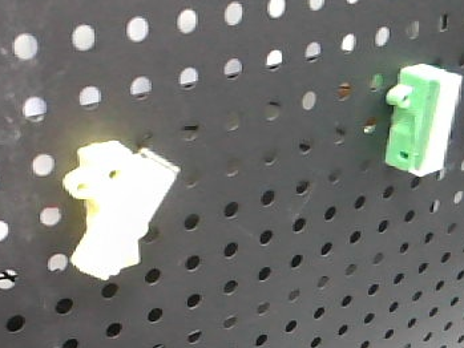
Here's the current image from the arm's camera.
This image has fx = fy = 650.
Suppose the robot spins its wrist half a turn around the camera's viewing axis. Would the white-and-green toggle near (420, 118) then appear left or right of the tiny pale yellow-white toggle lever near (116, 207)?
Left.

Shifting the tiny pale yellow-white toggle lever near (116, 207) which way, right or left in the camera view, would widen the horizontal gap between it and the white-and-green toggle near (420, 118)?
Left.

